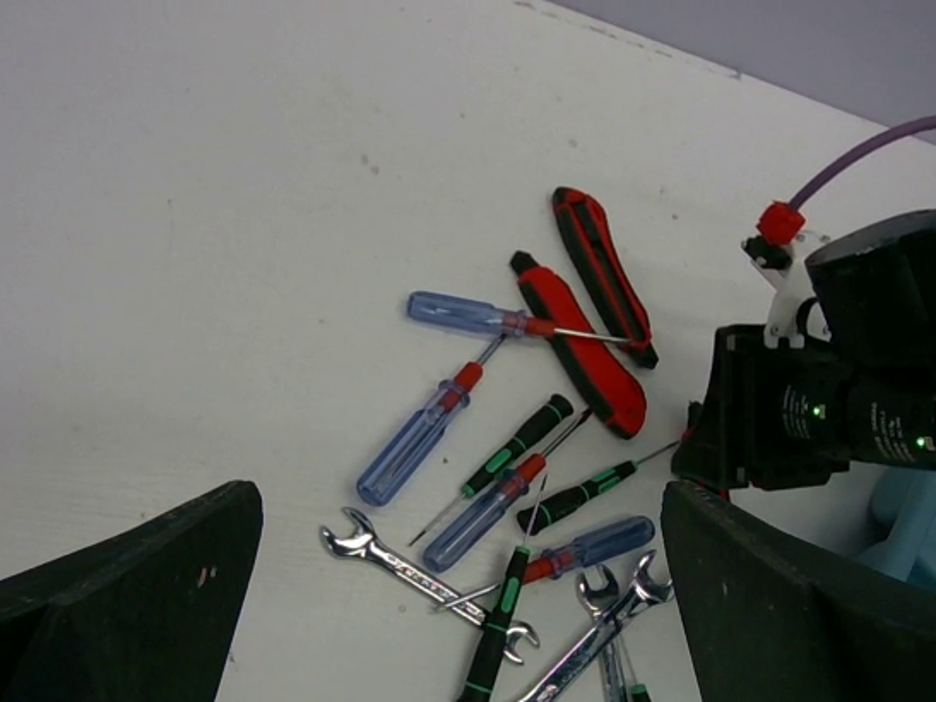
> Which lateral side of the black-and-green screwdriver seen at (558,505), as seen in the photo, are the fingertips on?
left
> Say the red-and-black utility knife seen at (580,218) slides left. Does it end up farther from the gripper? Answer yes or no.
no
> For reaching the black-and-green screwdriver seen at (558,505), does the red-and-black utility knife seen at (580,218) go up or down in the picture?
down
> Assess: does a 10 cm forward motion of the gripper take the fingertips past the black-and-green screwdriver seen at (558,505)? Answer yes or no.
no
